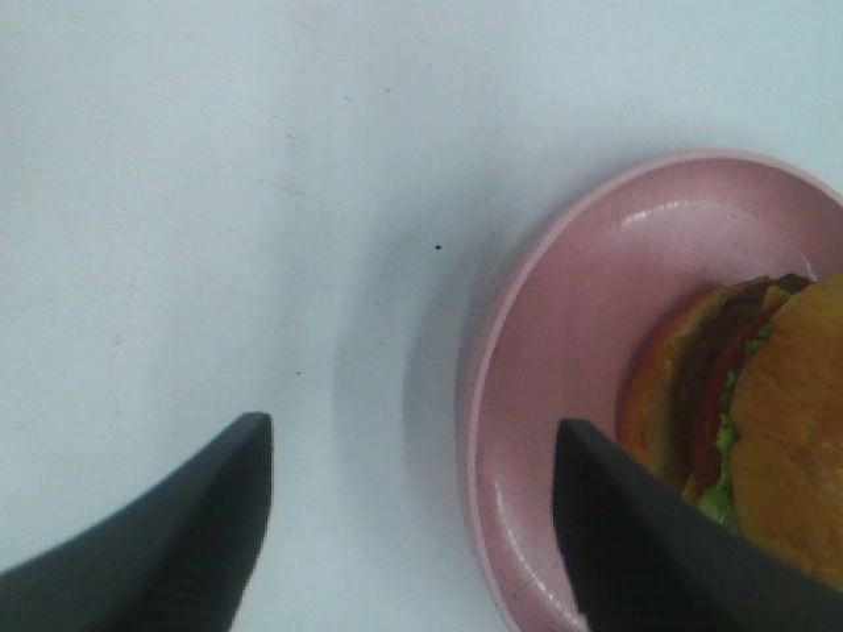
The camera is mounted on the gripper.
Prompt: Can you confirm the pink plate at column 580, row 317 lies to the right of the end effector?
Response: Yes.

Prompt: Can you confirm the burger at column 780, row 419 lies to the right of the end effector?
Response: Yes.

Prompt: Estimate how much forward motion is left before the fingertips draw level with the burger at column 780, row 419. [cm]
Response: 6.1 cm.

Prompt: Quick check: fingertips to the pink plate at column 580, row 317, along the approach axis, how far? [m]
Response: 0.123 m.

